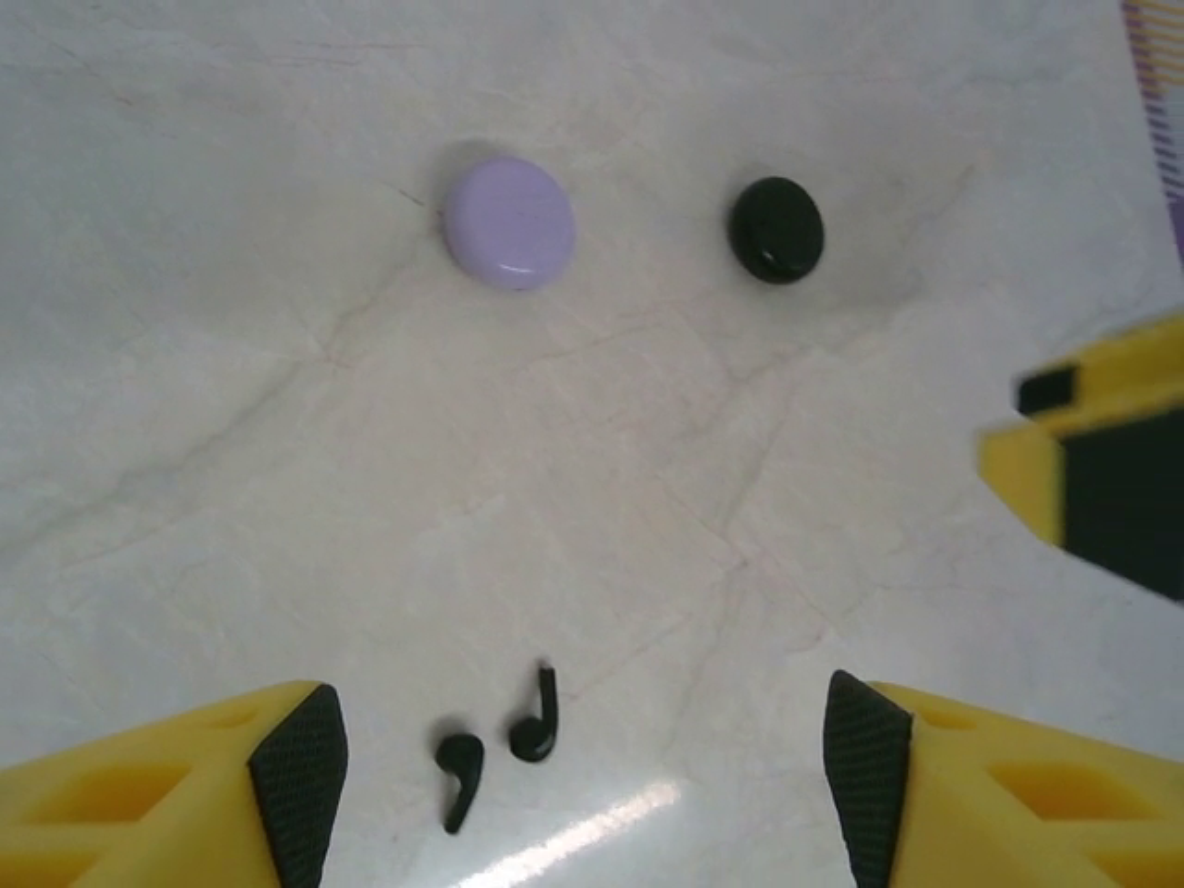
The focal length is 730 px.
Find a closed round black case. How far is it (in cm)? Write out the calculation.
Location: (776, 230)
Edges: (740, 194), (813, 267)
Size in pixels = sqrt((813 - 740)^2 + (267 - 194)^2) = 103 px
Actual size: about 4.8 cm
Distance from the camera = focal length * actual size / size in pixels = 730 * 4.8 / 103 = 34.0 cm
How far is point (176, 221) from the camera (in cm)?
22.8
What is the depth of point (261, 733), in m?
0.075
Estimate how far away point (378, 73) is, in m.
0.265
